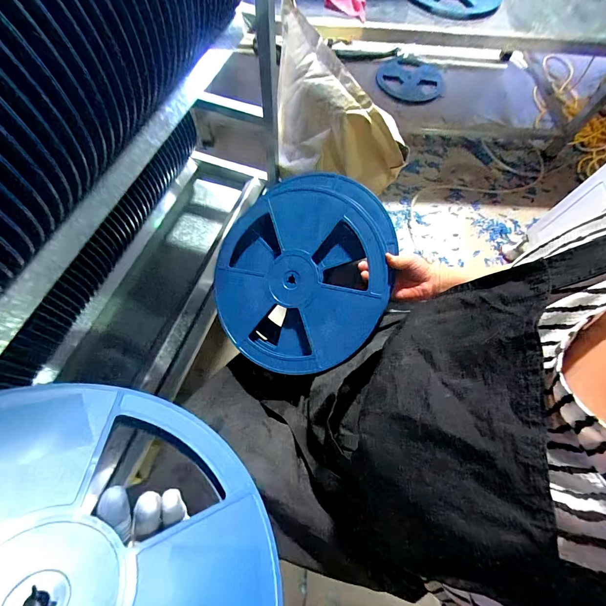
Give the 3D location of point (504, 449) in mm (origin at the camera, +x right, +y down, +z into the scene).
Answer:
(121, 88, 189)

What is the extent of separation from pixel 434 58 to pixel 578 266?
1.55m

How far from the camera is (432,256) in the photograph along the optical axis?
3.532 feet

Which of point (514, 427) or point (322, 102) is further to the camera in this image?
point (322, 102)

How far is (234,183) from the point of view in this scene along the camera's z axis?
3.211ft

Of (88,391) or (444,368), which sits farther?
(88,391)

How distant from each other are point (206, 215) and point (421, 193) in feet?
2.53

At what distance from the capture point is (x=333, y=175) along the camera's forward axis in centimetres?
55.6

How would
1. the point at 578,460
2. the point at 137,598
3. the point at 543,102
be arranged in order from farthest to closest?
the point at 543,102
the point at 137,598
the point at 578,460

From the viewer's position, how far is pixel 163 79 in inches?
18.01

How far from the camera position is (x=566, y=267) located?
0.759 ft

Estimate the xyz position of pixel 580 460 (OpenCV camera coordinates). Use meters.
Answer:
(0.146, 0.083, 0.167)

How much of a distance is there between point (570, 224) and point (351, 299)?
75.7 centimetres

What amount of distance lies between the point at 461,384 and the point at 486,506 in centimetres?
8.6

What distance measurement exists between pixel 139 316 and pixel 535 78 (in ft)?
5.88

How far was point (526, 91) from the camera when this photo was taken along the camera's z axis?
1351 mm

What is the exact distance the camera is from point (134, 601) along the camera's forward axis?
215mm

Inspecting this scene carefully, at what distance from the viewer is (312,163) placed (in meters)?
0.81

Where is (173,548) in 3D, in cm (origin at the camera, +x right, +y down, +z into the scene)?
(-10.0, 19.0, 24.5)

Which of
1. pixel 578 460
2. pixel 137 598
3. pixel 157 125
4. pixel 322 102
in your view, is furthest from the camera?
pixel 322 102

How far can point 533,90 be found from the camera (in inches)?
52.65

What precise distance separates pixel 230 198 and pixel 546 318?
93.2 centimetres

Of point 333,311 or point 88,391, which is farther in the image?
point 333,311
